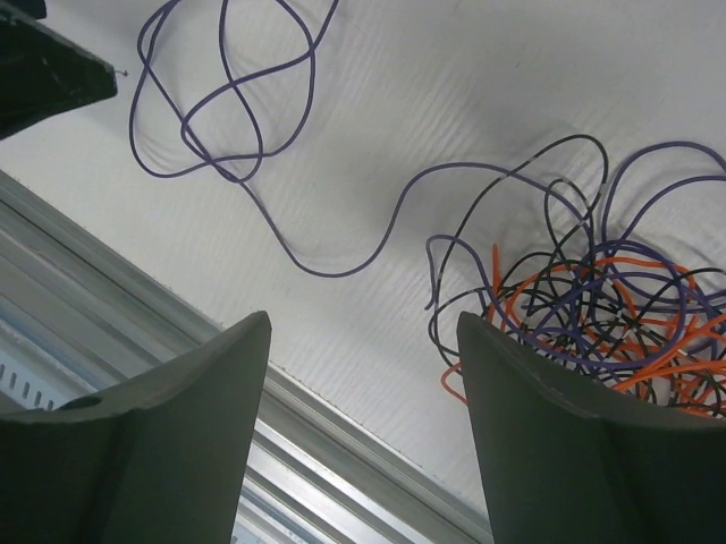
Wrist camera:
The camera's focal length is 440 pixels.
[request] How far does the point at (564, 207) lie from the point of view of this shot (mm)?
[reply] 188 mm
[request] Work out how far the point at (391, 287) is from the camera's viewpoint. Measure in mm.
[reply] 221 mm
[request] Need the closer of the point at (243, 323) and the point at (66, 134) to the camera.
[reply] the point at (243, 323)
